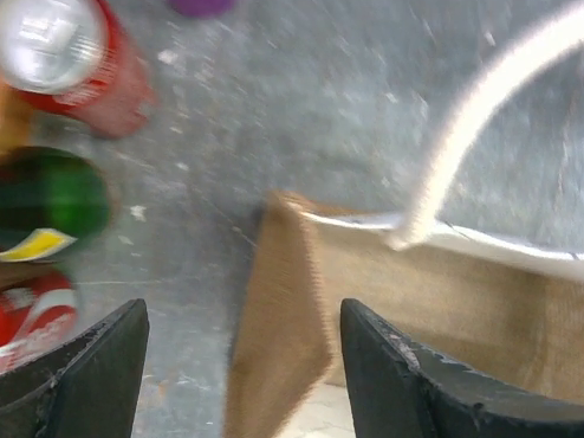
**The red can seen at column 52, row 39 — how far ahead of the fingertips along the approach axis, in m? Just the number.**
0.131

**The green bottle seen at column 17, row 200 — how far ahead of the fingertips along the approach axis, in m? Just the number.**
0.068

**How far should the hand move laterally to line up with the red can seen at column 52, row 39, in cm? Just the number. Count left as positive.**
+8.8

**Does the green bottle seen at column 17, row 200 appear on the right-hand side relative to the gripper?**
No.

